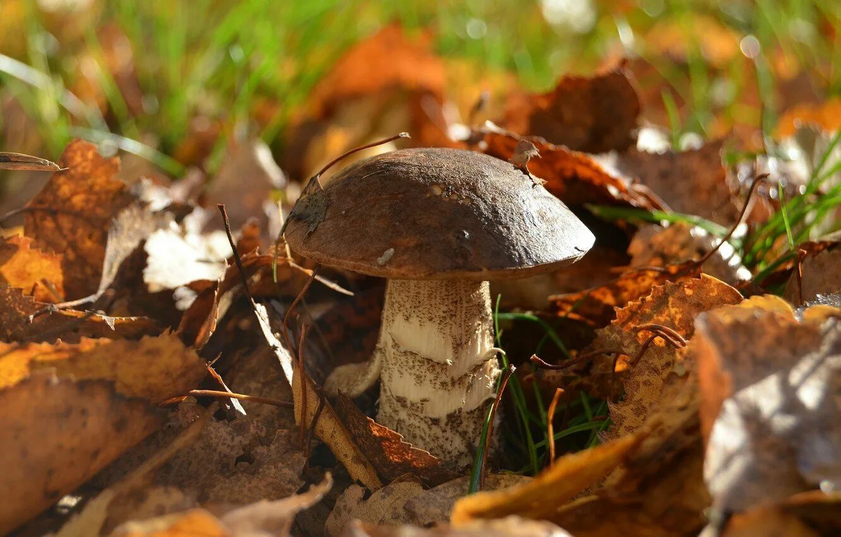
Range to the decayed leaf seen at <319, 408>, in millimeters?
around 242 millimeters
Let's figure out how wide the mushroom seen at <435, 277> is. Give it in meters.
around 0.076 meters
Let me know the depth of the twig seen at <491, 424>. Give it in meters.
around 0.244 meters
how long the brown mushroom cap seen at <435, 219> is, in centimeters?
around 7.3 centimeters
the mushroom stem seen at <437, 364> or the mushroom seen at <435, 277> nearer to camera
the mushroom
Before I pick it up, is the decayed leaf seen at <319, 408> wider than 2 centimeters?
no
